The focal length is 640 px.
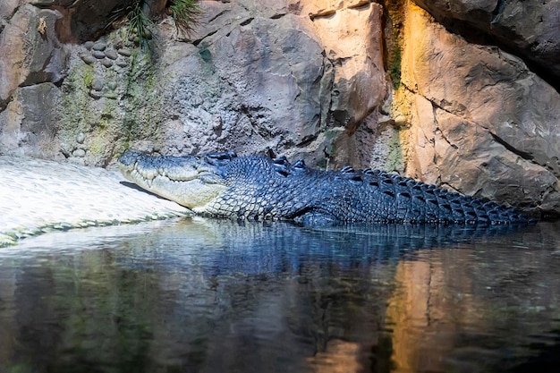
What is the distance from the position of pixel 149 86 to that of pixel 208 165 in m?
1.44

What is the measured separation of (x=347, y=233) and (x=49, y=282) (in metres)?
2.53

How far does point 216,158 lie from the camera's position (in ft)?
20.3

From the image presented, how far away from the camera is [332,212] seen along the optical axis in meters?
5.72

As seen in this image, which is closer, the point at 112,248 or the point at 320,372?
the point at 320,372

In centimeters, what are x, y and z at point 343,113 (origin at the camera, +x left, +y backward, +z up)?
(-68, -698, 79)

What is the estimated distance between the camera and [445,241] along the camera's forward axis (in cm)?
418

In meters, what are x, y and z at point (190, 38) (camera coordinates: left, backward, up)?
(0.96, -6.97, 1.60)

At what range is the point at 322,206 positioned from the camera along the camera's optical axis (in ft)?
18.9

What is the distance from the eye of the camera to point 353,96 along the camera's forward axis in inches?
276

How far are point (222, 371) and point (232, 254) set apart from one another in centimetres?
179

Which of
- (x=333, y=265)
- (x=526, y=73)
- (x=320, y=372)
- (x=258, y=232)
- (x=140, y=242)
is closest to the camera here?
(x=320, y=372)

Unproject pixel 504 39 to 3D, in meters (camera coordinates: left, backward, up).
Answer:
(-2.26, -6.48, 1.48)

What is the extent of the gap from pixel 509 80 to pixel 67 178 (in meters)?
4.46

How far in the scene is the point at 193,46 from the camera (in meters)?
6.95

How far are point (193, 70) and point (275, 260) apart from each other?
13.6ft

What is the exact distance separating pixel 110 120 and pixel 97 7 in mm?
1190

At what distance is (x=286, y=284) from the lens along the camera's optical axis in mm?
2541

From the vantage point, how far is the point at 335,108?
6.95m

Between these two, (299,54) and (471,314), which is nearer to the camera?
(471,314)

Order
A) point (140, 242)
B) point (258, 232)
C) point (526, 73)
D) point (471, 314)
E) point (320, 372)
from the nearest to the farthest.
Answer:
point (320, 372), point (471, 314), point (140, 242), point (258, 232), point (526, 73)

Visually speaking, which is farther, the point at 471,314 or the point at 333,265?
the point at 333,265

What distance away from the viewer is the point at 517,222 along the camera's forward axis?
5.83m
